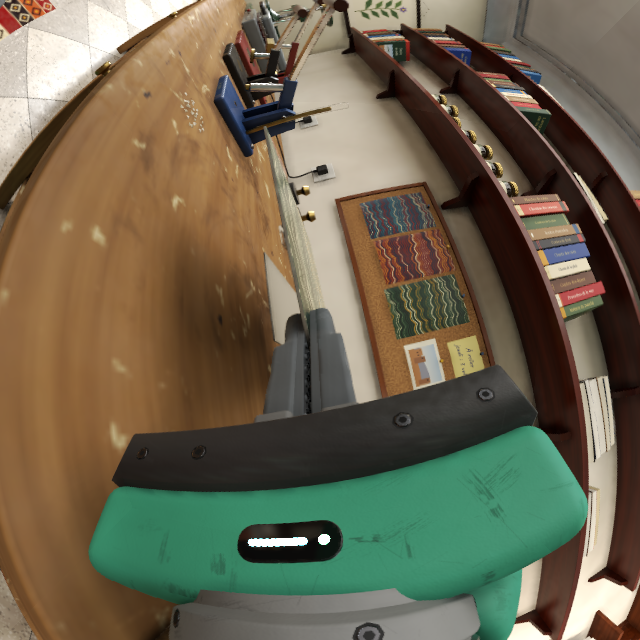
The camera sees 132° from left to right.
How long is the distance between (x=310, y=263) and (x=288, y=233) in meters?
0.118

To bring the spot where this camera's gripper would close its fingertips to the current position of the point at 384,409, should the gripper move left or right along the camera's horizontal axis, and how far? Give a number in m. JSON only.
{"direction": "right", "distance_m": 0.019}

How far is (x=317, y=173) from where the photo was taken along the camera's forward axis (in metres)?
0.940

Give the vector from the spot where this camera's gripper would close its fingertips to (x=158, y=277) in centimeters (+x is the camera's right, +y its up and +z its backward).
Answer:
(-10.7, 3.3, -1.5)

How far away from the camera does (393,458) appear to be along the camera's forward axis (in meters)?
0.049

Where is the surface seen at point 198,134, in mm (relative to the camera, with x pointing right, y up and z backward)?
(-142, 217, -253)

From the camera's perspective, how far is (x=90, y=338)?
0.337 ft

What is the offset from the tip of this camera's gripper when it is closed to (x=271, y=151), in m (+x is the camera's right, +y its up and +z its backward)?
(-0.024, 0.103, 0.011)

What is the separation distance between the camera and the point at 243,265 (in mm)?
338

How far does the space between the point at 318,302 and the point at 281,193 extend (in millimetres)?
109

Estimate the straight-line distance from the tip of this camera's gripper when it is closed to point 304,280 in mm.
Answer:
29

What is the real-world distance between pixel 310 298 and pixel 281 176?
0.280ft

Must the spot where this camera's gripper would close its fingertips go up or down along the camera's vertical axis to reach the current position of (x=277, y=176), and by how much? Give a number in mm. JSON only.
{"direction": "up", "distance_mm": 86}

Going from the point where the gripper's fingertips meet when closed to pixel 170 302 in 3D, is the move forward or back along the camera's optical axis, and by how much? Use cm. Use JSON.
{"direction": "forward", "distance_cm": 2.5}

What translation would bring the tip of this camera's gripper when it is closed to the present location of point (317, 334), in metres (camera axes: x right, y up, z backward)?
(0.003, -0.003, 0.030)

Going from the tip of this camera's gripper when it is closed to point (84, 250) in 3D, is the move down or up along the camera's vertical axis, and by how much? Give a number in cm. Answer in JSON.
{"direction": "up", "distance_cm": 4.0}

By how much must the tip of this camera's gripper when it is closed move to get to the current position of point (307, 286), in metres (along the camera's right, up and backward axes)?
(-0.003, 0.024, -0.019)

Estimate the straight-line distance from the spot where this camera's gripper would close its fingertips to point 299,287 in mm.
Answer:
30

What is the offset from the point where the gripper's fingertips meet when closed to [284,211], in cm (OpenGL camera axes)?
(-1.4, 6.2, 1.2)

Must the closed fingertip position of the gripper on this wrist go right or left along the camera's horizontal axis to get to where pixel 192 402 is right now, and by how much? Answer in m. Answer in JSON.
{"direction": "left", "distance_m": 0.086}
